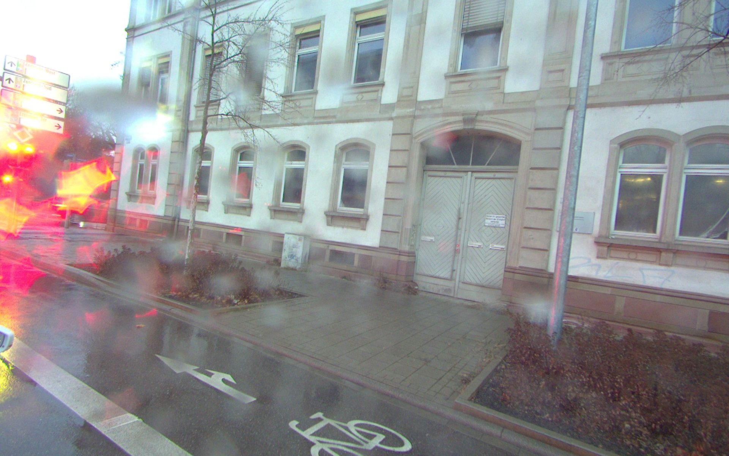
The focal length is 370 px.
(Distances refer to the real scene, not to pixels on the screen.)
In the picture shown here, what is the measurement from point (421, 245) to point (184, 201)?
1033cm

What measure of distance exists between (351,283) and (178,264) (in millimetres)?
4373

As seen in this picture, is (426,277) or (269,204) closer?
(426,277)

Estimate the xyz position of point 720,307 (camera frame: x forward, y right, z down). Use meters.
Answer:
(6.60, 6.24, 1.17)

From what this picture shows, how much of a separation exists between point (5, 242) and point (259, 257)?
7.25 metres

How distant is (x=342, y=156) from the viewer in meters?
11.3

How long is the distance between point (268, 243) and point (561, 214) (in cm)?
873

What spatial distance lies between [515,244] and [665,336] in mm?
3118

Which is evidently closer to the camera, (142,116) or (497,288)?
(497,288)

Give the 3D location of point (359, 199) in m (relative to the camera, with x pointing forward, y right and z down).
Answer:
(10.80, -0.18, -1.08)

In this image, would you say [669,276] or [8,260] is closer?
[669,276]

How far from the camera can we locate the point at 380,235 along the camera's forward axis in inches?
408

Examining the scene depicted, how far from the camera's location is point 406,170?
391 inches

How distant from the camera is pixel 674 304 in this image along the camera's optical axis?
6952 millimetres

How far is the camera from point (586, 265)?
25.5 ft

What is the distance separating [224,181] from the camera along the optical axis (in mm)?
13952

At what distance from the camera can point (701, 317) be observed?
6740mm

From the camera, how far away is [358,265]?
10.6 meters

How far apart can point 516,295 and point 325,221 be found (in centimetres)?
578

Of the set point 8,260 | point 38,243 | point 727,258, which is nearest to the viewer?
point 727,258

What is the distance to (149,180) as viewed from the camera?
16.7m

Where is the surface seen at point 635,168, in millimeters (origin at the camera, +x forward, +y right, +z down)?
(7566, 5430, -1357)

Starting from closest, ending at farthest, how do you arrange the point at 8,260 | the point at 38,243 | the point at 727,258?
1. the point at 727,258
2. the point at 8,260
3. the point at 38,243
